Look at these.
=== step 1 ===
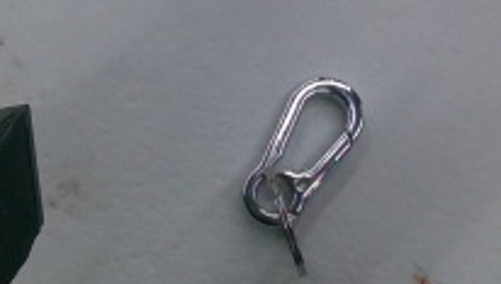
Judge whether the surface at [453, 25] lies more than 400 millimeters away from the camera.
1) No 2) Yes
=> 1
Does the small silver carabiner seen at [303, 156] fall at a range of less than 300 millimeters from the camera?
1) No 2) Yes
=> 2
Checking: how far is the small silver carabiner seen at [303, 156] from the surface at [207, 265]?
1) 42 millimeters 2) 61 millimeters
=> 1
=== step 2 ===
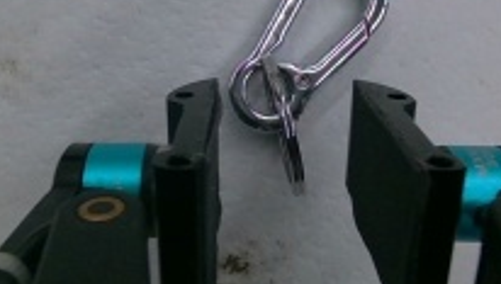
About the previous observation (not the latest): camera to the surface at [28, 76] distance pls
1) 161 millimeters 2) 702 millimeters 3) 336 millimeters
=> 1
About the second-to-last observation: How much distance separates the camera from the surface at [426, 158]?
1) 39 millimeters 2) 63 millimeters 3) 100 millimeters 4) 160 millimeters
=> 4
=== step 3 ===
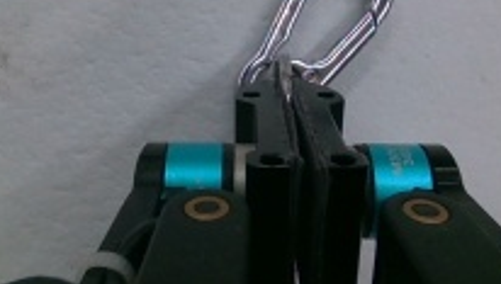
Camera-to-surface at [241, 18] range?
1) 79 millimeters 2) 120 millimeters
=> 2
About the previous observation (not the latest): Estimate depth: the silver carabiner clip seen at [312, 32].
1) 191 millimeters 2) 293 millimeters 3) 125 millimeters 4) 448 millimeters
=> 3
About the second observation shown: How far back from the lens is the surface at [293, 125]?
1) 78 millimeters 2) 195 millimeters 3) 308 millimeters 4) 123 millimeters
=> 4
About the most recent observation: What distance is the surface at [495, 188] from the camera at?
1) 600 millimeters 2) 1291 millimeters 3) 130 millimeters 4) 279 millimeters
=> 3
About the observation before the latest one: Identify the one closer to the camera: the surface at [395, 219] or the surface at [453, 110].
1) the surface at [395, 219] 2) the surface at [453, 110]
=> 1
